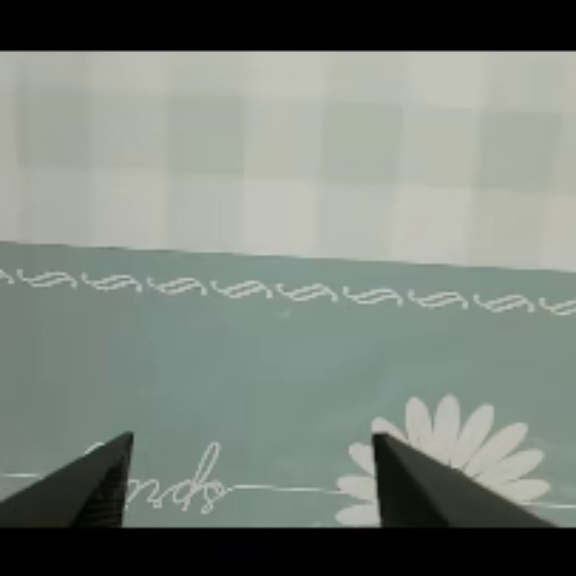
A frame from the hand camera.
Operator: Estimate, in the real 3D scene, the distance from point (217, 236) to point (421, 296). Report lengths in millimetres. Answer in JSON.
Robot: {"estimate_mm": 116}
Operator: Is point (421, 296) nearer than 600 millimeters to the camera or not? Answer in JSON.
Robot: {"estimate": true}
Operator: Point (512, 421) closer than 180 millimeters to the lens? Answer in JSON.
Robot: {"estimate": false}
